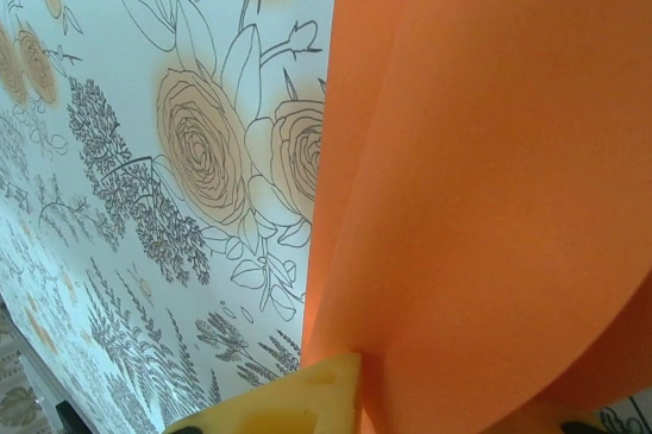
<question>How far does the orange sheet at <540, 80> sit to either side of the jaws?</question>
<answer>Just about 1.7 centimeters right.</answer>
<question>Should the arm shift up or down, in the image from its camera, to be aimed at the orange sheet at <540, 80>?</question>
<answer>Shift up, then it points at the orange sheet at <540, 80>.</answer>
